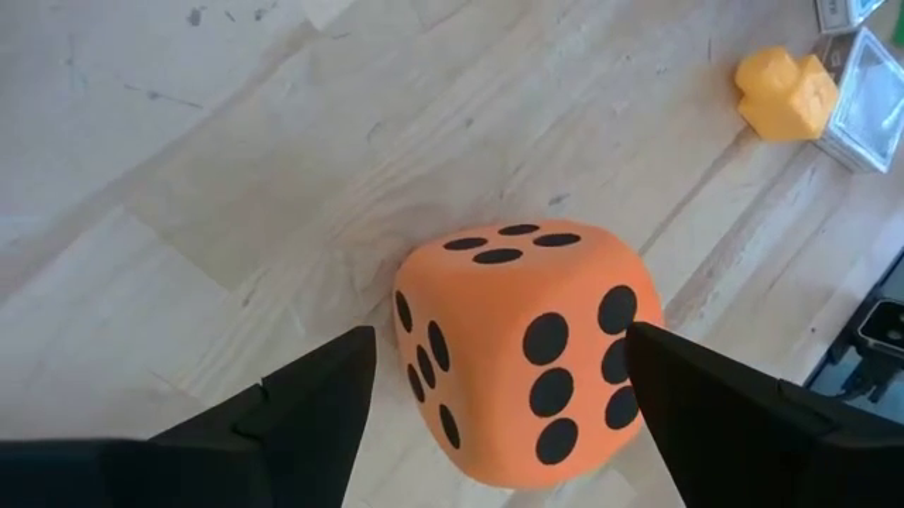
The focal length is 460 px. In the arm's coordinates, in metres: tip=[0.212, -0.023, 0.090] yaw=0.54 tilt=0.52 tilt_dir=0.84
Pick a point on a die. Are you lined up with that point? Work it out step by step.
Die: pixel (523, 352)
Where the gripper would land: (413, 288)
Error right in the picture ≈ 0.017 m
Error up in the picture ≈ -0.012 m
Picture right, in the arm's axes = (cos(yaw), sin(yaw)) = (cos(0.54), sin(0.54)) = (0.858, 0.514)
Picture up, in the arm's axes = (-sin(yaw), cos(yaw)) = (-0.514, 0.858)
Move = error right · picture right + error up · picture up = 0.017 · (0.858, 0.514) + (-0.012) · (-0.514, 0.858) = (0.021, -0.002) m
Goal = tip + move = (0.212, -0.023) + (0.021, -0.002) = (0.233, -0.025) m
Length of the move = √(0.021² + (-0.002)²) = 0.021 m
Lined up (within 0.02 m)? 0.021 ≥ 0.02, so no
